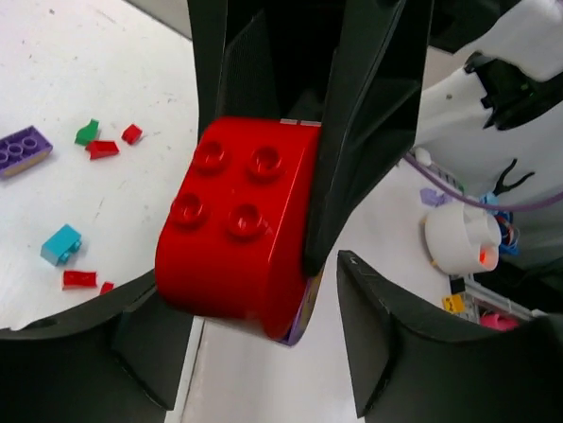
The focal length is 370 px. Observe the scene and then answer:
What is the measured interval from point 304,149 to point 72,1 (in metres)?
0.598

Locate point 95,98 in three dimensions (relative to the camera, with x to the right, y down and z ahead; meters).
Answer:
(-0.244, -0.148, 0.484)

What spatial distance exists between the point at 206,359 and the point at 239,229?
15.01 inches

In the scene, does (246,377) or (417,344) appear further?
(246,377)

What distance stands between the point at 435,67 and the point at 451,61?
2.8 centimetres

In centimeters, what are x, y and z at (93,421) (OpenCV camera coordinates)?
(-3.6, 4.0, 7.0)

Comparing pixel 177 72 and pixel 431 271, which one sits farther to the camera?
pixel 431 271

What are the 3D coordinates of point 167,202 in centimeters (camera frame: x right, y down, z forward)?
(-14.8, -1.1, 48.2)

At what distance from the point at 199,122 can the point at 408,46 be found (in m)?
0.074

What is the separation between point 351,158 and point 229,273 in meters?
0.056

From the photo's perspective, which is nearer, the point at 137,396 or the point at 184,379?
the point at 137,396

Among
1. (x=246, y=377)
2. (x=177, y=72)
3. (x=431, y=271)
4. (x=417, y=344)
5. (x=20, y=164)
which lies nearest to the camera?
(x=417, y=344)

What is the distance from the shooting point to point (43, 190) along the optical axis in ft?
1.322

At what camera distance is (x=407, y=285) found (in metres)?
0.689

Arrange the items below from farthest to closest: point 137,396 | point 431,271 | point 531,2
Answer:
point 431,271 → point 531,2 → point 137,396

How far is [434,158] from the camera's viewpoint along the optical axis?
3.105 ft

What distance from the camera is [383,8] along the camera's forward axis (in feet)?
0.323

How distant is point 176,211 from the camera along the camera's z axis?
0.313ft

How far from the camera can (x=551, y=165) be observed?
0.932 m

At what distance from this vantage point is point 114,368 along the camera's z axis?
2.90 inches

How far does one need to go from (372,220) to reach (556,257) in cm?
217.2

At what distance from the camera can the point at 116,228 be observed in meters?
0.432

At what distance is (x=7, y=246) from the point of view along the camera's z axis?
0.363 meters
